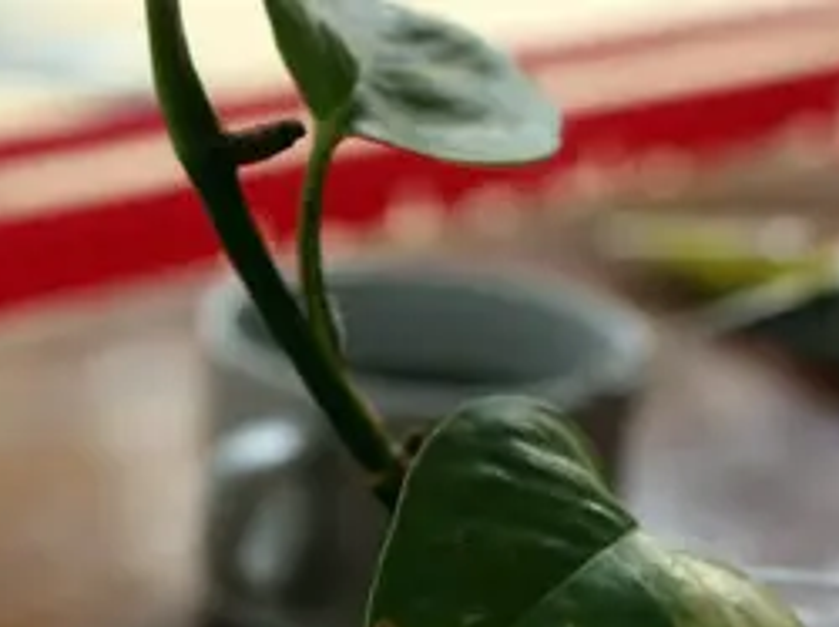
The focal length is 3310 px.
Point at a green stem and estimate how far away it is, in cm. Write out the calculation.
Position in the image: (317, 236)
Opposite edges: (320, 122), (337, 363)
Span in pixels = √((337 − 320)² + (363 − 122)²) = 242 px
Actual span ≈ 2.3 cm
Distance = focal length × actual span / span in pixels = 3310 × 2.3 / 242 = 31.5 cm
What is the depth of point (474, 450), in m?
0.293
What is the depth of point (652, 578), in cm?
29.0
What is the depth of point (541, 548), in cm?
28.9
